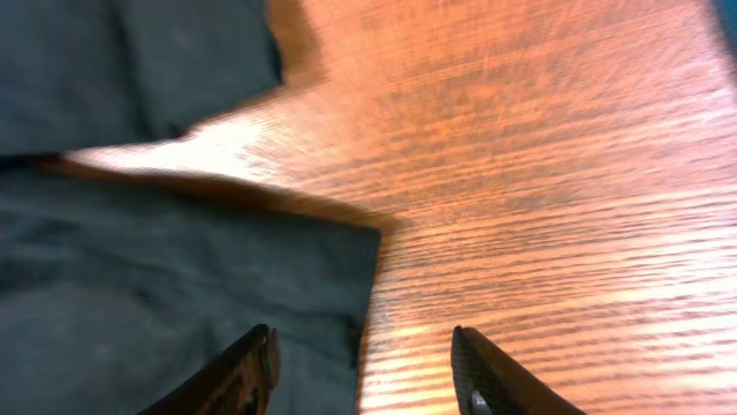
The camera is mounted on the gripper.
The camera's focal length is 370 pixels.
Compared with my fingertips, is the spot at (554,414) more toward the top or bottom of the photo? The spot at (554,414) is nearer the bottom of the photo than the fingertips.
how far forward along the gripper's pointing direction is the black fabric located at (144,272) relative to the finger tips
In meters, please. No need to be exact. 0.05m forward.
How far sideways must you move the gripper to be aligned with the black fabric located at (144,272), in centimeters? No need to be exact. It comes to 9cm left.
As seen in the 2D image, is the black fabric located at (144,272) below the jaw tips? No.
